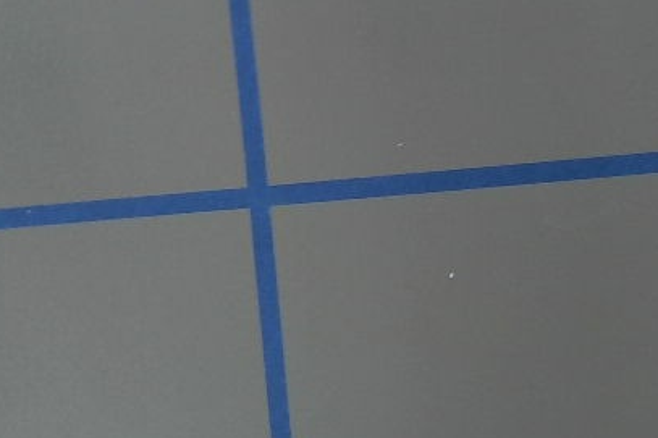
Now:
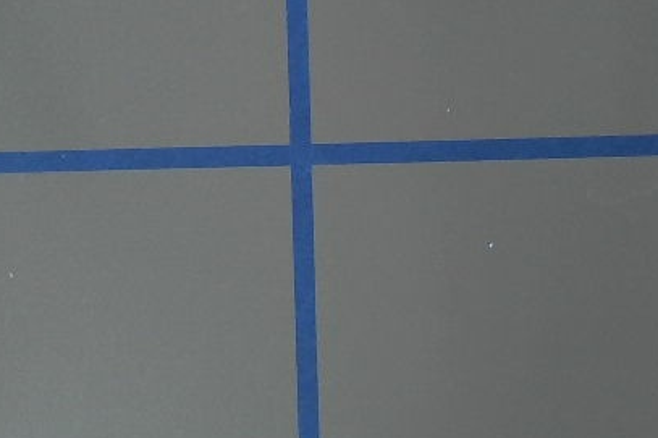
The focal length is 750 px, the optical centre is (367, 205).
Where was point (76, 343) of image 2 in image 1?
[53, 393]
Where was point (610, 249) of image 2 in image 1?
[569, 272]
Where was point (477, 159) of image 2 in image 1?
[432, 190]
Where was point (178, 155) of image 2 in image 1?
[139, 205]
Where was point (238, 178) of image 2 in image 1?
[198, 223]
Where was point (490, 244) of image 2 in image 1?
[450, 274]
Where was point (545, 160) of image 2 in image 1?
[499, 188]
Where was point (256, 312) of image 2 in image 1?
[224, 354]
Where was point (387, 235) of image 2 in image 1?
[347, 270]
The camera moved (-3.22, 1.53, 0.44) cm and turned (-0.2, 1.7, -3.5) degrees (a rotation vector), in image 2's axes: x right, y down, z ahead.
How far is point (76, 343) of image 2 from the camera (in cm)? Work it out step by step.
Same point in image 1: (53, 393)
Lens distortion: small
Corrected for the turn = (53, 393) rotated by (0.2, -1.7, 3.5) degrees = (16, 372)
Parallax in x = 16 - 76 = -60 px
Pixels from centre = 16 - 367 = -351 px
Depth = (focal length * move right - pixels from centre * move ahead) / parallax = (750 * (-3.22) - (-351) * 0.44) / (-60) = (-2415 - (-154.44)) / (-60) = -2260.56 / (-60) = 37.7 cm
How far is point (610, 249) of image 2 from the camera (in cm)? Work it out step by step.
Same point in image 1: (569, 272)
Lens distortion: small
Corrected for the turn = (569, 272) rotated by (0.2, -1.7, 3.5) degrees = (541, 280)
Parallax in x = 541 - 610 = -69 px
Pixels from centre = 541 - 367 = 174 px
Depth = (focal length * move right - pixels from centre * move ahead) / parallax = (750 * (-3.22) - 174 * 0.44) / (-69) = (-2415 - 76.56) / (-69) = -2491.56 / (-69) = 36.1 cm
